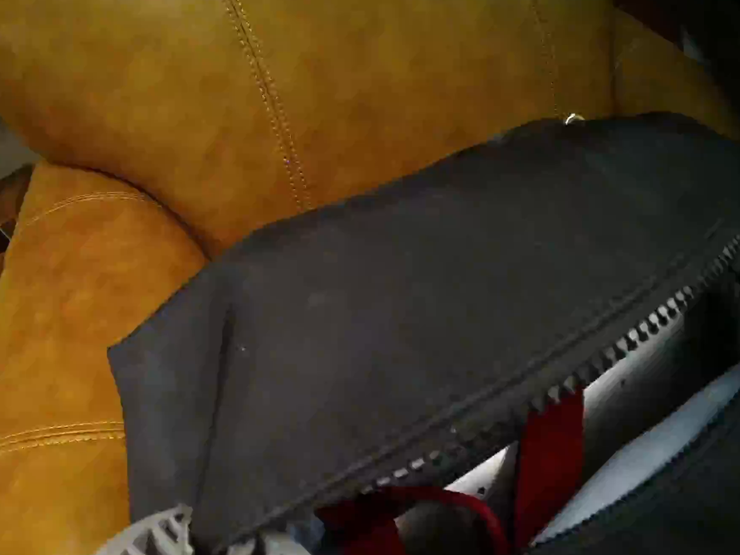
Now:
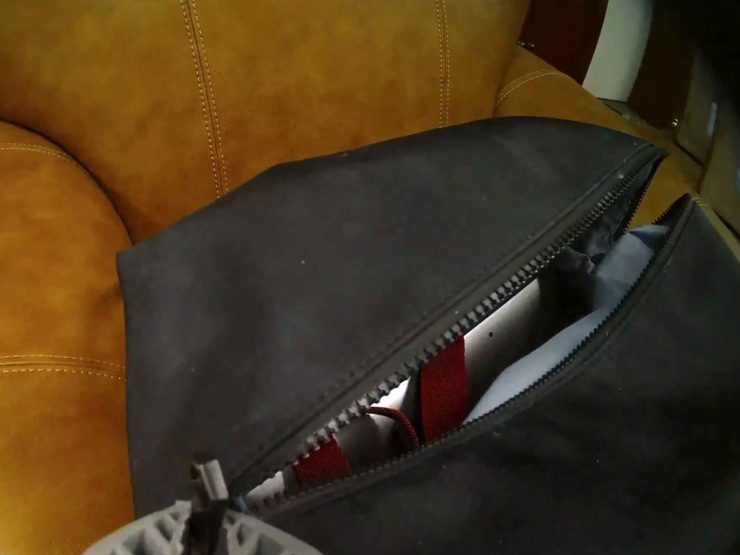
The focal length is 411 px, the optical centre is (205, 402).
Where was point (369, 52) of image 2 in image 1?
[455, 31]
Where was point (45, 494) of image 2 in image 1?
out of view
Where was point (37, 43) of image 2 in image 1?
[95, 89]
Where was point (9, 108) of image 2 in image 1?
[86, 157]
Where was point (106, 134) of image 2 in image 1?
[178, 171]
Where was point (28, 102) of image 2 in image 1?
[101, 150]
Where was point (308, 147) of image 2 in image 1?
[400, 147]
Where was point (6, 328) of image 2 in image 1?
[76, 395]
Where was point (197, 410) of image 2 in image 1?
out of view
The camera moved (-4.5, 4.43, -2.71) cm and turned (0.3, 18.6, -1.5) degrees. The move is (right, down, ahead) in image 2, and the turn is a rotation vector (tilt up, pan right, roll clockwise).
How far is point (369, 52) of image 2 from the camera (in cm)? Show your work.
Match in image 1: (455, 31)
Lens distortion: too large to triangulate
Depth by eye ≈ 37.2 cm
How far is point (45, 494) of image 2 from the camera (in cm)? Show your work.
Match in image 1: out of view, so can't triangulate
Depth by eye ≈ 22.8 cm
